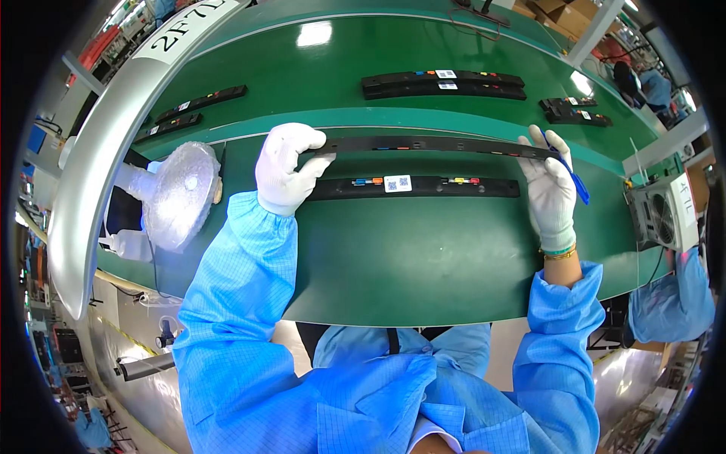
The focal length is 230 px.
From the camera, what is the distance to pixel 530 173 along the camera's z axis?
0.270 metres

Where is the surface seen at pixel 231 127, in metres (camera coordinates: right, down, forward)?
(-0.272, -0.210, 0.352)

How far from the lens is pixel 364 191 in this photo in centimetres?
30.8

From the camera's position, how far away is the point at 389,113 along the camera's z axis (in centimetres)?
32.7

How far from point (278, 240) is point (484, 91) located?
0.450 metres

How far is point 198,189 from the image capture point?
29.6 cm

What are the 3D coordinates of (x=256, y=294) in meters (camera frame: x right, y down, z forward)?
(-0.157, 0.079, 0.280)

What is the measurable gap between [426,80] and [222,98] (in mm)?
426

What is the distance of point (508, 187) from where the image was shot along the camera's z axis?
0.995 feet

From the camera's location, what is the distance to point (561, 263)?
9.81 inches

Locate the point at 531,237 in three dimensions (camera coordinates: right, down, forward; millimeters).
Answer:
(254, 2, 307)

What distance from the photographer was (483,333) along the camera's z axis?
513 mm

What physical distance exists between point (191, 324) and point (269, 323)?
12.0 centimetres

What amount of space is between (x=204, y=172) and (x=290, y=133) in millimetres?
213

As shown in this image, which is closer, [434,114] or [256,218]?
[256,218]

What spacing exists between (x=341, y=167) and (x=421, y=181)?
11.1 centimetres

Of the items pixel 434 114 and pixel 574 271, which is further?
pixel 434 114

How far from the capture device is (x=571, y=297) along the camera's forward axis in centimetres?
23.1

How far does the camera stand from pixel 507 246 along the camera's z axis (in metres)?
0.306

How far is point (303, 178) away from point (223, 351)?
0.225 meters
